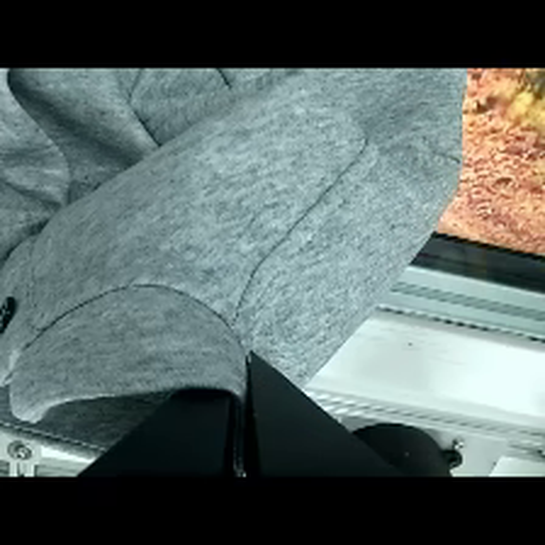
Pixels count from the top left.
The camera is separated from the spot at (509, 446) by 45.5 cm.
The range from the camera to the spot at (441, 249) is 39.1 cm.
The estimated depth of the spot at (458, 354) from the camera is 42.7 cm.
distance from the spot at (388, 429) to the spot at (495, 310) is roughly 12.2 cm
The 3D distance between the spot at (453, 266) and the spot at (509, 446) comes to 16.8 cm.
The distance from the spot at (441, 249) to the spot at (436, 315) is 5.2 cm.
